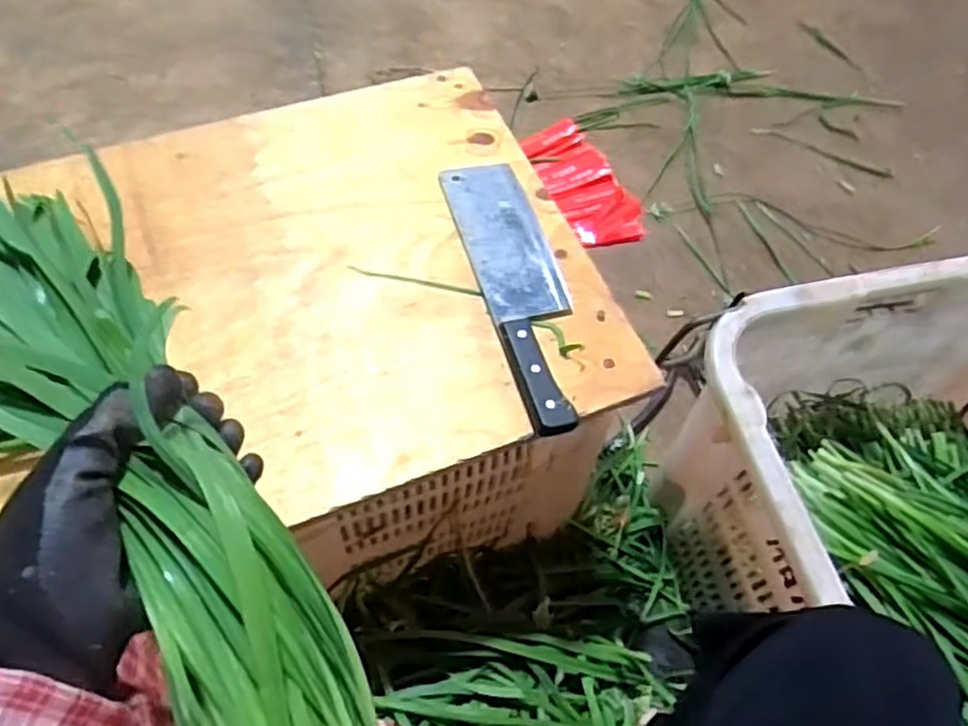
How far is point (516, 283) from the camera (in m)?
0.579
